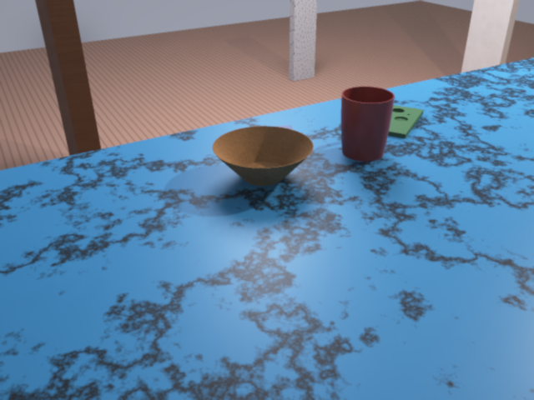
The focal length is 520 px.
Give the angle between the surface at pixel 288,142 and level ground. about 50°
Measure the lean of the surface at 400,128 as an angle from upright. about 89°
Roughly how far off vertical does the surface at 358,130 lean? about 4°
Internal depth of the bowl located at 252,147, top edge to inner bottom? about 44 mm
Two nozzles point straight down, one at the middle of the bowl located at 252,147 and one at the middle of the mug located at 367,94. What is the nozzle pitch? about 183 mm
